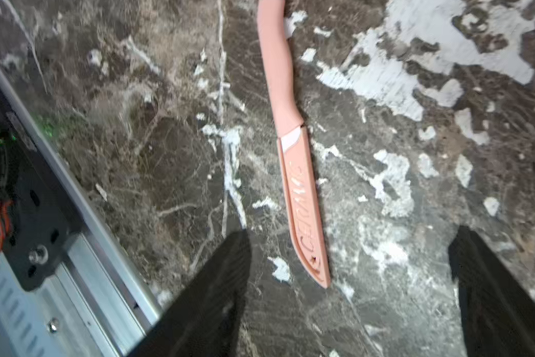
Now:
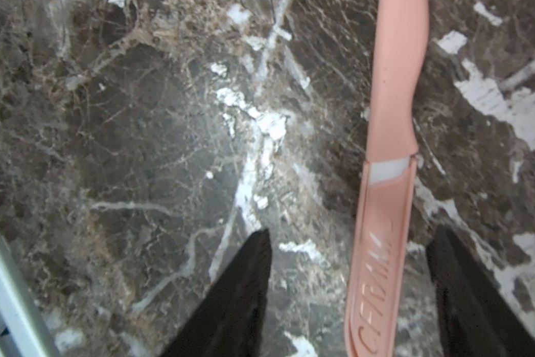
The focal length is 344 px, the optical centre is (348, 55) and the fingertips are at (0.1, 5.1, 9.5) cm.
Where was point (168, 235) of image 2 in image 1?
[198, 218]
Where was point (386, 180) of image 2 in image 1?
[291, 145]
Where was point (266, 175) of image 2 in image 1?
[236, 166]
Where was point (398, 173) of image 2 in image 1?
[297, 139]
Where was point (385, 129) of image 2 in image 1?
[281, 116]
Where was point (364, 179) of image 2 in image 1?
[279, 149]
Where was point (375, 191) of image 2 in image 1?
[287, 154]
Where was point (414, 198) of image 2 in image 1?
[312, 151]
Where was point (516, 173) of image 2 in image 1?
[363, 116]
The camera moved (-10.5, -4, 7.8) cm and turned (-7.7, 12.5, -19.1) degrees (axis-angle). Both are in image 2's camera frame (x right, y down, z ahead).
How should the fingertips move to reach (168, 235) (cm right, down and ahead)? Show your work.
Same point in image 1: (198, 218)
Lens distortion: small
With the camera's turn undone = (198, 218) rotated by (7.7, -12.5, 19.1) degrees = (64, 109)
Disparity in y = 109 - 235 = -126 px
Pixels from centre = 109 - 55 = 54 px
Depth = (focal length * move down - pixels from centre * move ahead) / disparity = (344 * (-4) - 54 * 7.8) / (-126) = (-1376 - 421.2) / (-126) = -1797.2 / (-126) = 14.3 cm
Right of the camera: about -7.5 cm
Down from the camera: about 7.0 cm
Offset = (right, down, depth) - fingertips = (-7.5, 7.0, 14.3) - (0.1, 5.1, 9.5) = (-7.6, 1.9, 4.8) cm
If I closed now, would that point be between the fingertips? no
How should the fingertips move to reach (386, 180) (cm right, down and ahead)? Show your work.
Same point in image 1: (291, 145)
Lens distortion: small
With the camera's turn undone = (291, 145) rotated by (7.7, -12.5, 19.1) degrees = (193, 65)
Disparity in x = 193 - 386 = -193 px
Pixels from centre = 193 - 348 = -155 px
Depth = (focal length * move right - pixels from centre * move ahead) / disparity = (344 * (-10.5) - (-155) * 7.8) / (-193) = (-3612 - (-1209)) / (-193) = -2403 / (-193) = 12.5 cm
Right of the camera: about 1.4 cm
Down from the camera: about 4.2 cm
Offset = (right, down, depth) - fingertips = (1.4, 4.2, 12.5) - (0.1, 5.1, 9.5) = (1.3, -0.9, 3.0) cm
If I closed now, would that point be between the fingertips? no
